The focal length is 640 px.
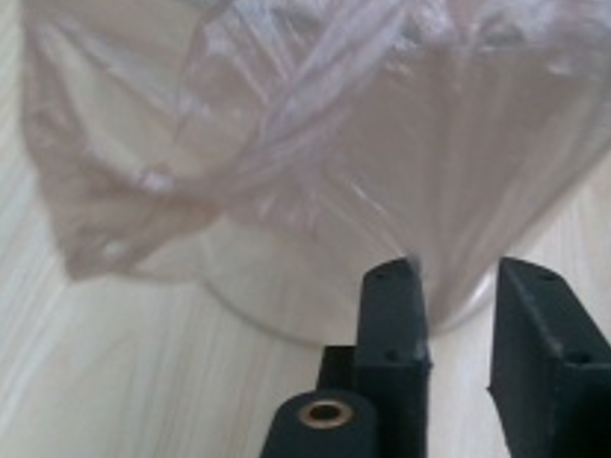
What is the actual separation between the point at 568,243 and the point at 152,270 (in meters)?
0.161

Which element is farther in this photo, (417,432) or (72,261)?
(72,261)

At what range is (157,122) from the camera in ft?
0.885

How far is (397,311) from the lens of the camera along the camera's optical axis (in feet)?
0.300

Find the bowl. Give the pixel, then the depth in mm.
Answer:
(270, 311), 235 mm

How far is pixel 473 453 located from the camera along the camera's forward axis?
0.207 meters

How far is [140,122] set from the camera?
27.1cm

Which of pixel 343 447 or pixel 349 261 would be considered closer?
pixel 343 447

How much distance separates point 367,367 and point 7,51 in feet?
0.894

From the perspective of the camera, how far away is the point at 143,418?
8.56 inches

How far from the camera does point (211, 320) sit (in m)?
0.234

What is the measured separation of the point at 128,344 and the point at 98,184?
6.6cm

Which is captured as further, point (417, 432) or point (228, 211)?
point (228, 211)

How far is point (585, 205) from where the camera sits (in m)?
0.255

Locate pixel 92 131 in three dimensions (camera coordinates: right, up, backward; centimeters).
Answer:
(-8.2, 3.8, -27.1)

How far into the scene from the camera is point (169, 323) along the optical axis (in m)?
0.234

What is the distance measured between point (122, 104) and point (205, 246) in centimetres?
7.2

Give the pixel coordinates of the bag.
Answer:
(337, 78)

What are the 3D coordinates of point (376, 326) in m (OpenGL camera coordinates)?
(0.010, -0.013, -0.087)
